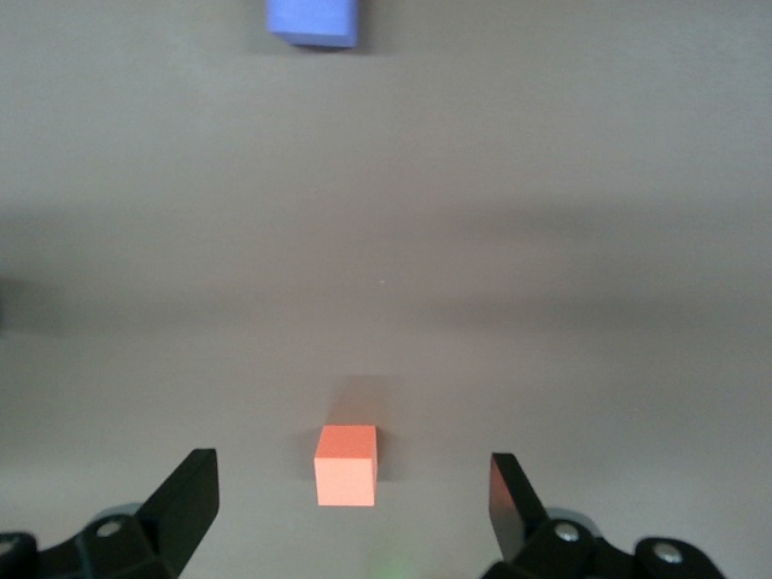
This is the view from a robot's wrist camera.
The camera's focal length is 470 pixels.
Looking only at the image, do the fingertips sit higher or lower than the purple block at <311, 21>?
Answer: The fingertips are lower in the image.
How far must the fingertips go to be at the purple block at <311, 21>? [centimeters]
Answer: 32.7 cm in a straight line.
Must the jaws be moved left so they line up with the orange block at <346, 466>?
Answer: yep
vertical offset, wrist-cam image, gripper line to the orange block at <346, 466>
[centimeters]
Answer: Offset is 16.1 cm down.
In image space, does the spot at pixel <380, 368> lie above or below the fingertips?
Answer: In the photo, the spot at pixel <380, 368> is above the fingertips.
